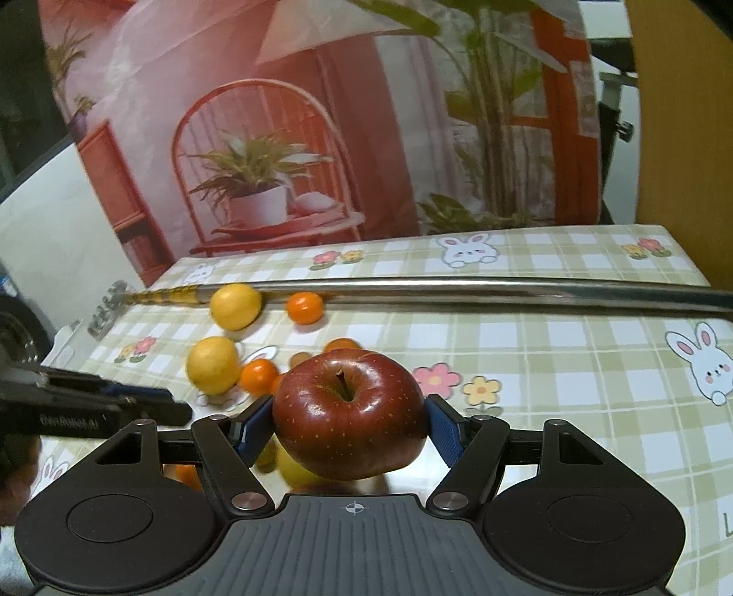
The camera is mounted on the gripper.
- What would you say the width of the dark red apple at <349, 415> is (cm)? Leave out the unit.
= 5.6
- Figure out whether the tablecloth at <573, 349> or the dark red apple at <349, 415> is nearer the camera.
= dark red apple
